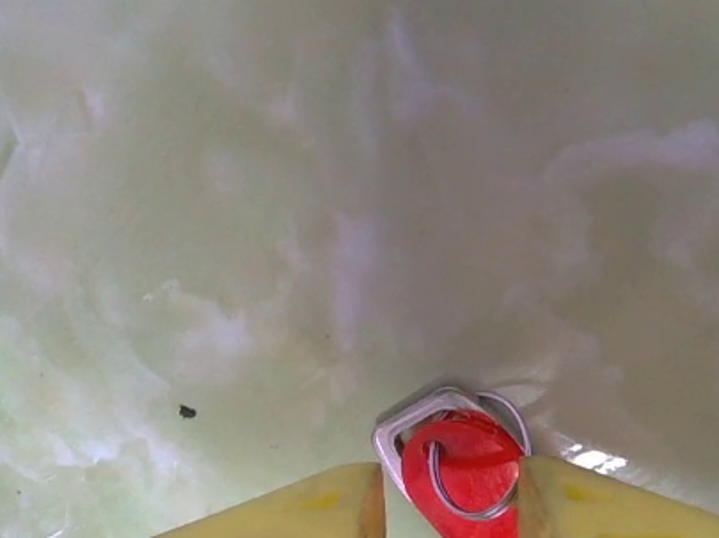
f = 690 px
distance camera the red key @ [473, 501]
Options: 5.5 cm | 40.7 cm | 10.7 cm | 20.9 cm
10.7 cm
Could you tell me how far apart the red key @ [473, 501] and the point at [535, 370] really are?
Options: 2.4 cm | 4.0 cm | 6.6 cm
2.4 cm
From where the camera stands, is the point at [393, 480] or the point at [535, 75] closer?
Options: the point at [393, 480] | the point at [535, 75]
the point at [535, 75]
